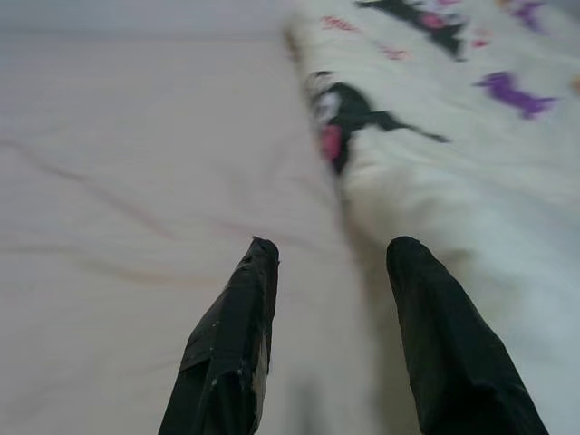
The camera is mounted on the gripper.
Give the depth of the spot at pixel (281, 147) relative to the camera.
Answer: Approximately 17.3 in
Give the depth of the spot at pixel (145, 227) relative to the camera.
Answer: Approximately 13.2 in
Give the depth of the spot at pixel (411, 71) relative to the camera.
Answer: Approximately 20.2 in
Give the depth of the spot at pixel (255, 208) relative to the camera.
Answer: Approximately 14.2 in
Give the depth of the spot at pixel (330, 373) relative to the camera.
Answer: Approximately 9.5 in
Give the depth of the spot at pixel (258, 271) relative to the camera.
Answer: Approximately 3.4 in
